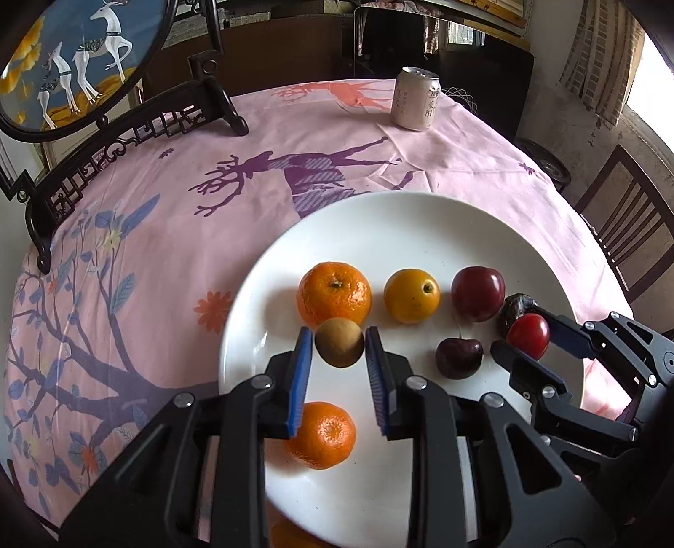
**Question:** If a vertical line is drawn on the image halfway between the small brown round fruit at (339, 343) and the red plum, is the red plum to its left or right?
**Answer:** right

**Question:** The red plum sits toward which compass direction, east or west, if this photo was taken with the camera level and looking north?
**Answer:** east

